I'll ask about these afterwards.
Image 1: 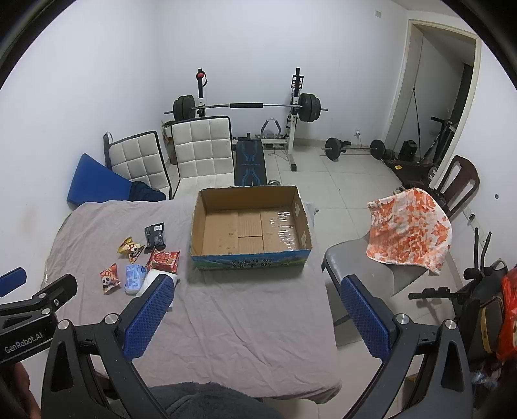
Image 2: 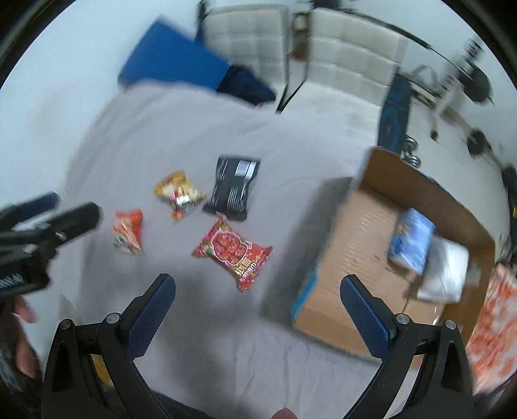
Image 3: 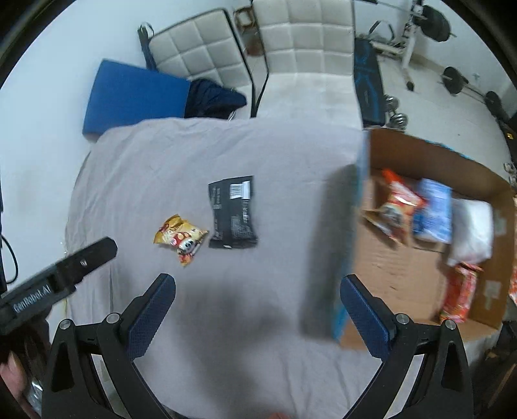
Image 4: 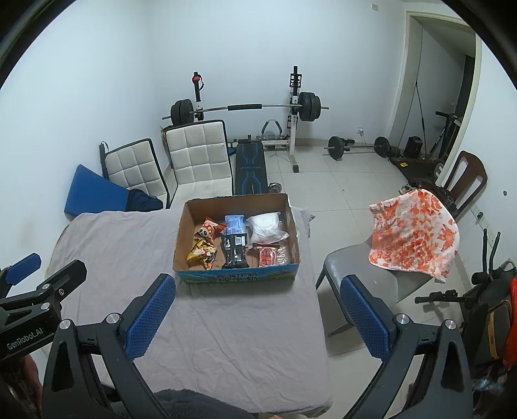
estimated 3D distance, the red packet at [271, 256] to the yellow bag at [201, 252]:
21.3 cm
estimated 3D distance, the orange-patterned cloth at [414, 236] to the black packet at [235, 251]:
80.8 cm
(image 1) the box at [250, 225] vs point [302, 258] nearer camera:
Point [302, 258]
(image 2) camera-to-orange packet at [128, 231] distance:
34.7 cm
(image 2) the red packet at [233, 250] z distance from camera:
31.5 cm
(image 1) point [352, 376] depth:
84.4 cm
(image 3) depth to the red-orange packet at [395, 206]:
22.3 cm
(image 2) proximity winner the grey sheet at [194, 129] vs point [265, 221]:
Point [265, 221]
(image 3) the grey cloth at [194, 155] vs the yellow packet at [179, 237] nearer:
The yellow packet
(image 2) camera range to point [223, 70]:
72.2 cm
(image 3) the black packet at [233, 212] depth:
32.1 cm
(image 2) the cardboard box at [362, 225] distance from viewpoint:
31.6 cm
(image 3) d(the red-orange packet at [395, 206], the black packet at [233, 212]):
24.7 cm
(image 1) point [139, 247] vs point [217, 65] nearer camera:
Point [139, 247]
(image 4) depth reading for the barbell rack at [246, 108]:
179.0 cm
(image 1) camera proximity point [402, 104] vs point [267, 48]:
Point [267, 48]
